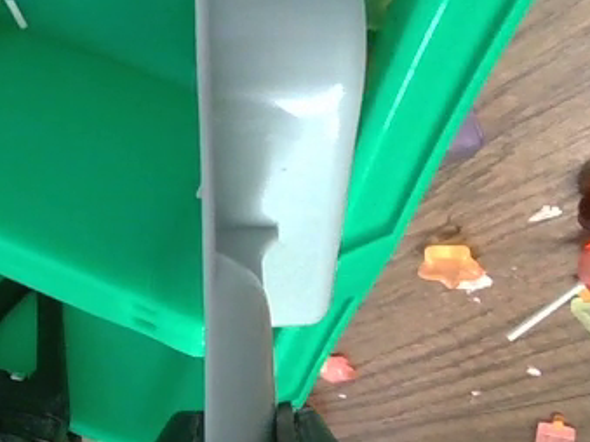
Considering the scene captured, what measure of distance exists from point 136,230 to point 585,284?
139 millimetres

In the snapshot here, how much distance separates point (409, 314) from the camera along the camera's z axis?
0.911ft

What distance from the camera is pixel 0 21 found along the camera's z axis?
0.205 m

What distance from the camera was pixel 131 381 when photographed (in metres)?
0.273

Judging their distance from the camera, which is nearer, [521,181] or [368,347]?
[521,181]

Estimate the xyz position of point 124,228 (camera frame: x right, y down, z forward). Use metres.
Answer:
(-0.046, 0.002, 0.179)

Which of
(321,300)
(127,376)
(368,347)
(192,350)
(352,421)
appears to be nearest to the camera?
(321,300)

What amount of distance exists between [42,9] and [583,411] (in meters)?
0.261

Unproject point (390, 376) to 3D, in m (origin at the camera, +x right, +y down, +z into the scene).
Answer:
(0.043, 0.071, 0.319)

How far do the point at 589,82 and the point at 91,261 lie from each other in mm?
136

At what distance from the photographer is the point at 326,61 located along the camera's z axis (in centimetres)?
9.2

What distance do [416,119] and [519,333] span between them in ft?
0.502

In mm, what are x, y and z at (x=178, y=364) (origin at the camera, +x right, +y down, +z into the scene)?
(-48, 59, 279)

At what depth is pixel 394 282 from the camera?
266mm

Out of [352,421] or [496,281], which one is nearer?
[496,281]

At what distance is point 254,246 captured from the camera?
4.10 inches

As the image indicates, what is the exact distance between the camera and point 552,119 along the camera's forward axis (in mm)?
192

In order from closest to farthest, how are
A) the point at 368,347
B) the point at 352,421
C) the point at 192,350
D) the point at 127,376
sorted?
the point at 192,350 < the point at 127,376 < the point at 368,347 < the point at 352,421

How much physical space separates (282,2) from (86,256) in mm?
105

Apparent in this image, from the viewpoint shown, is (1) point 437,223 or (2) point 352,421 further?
(2) point 352,421

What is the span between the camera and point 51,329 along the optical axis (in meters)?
0.267

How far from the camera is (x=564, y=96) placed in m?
0.185

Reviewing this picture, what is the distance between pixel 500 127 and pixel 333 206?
0.106 m
